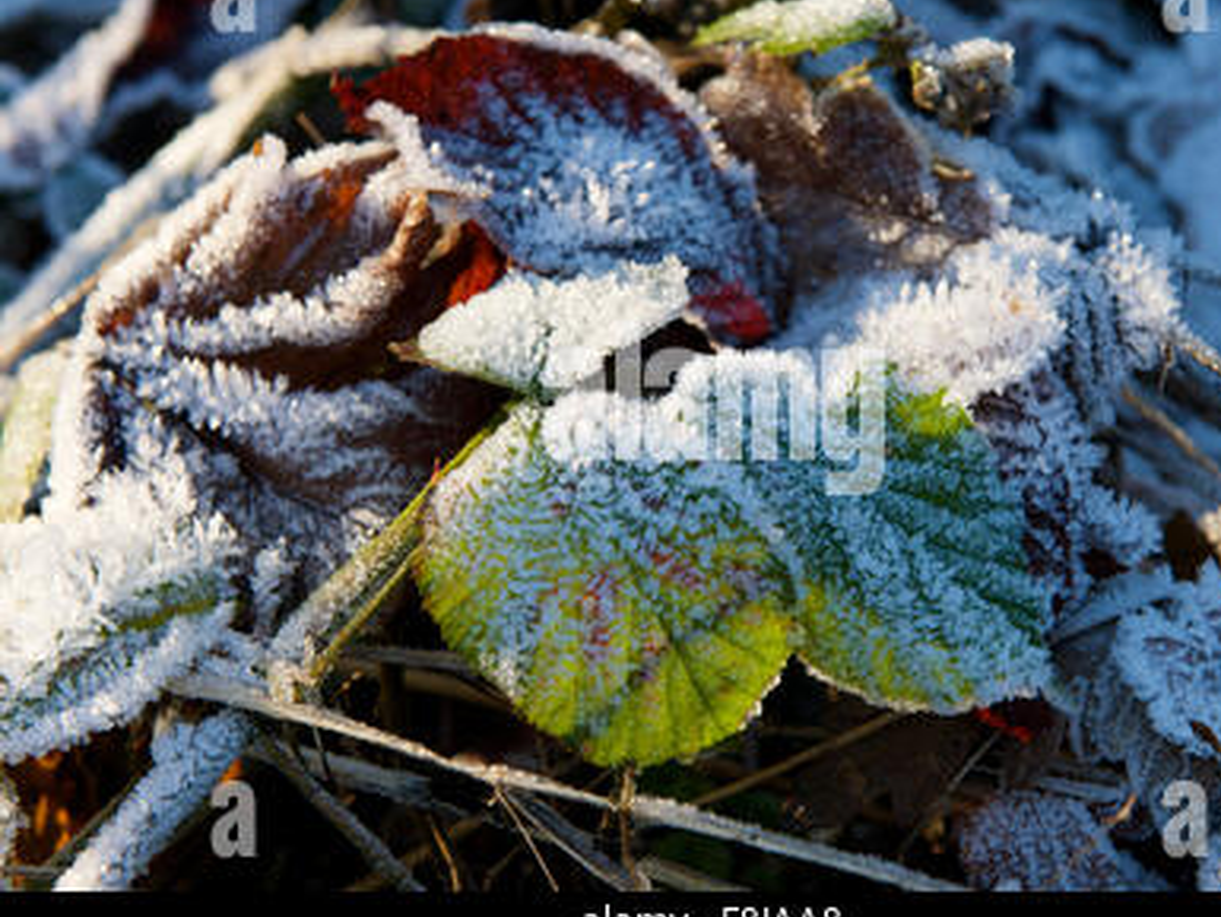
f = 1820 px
In reality, the green leaf near (607, 591) is 4 centimeters wide.
The range from the camera to the green leaf near (607, 591) is 19 centimeters.
The picture puts the dry grass blade near (562, 791) at a depth of 19 centimeters.
The distance of the dry grass blade near (562, 791) from the green leaf near (607, 591) is about 2 centimeters.
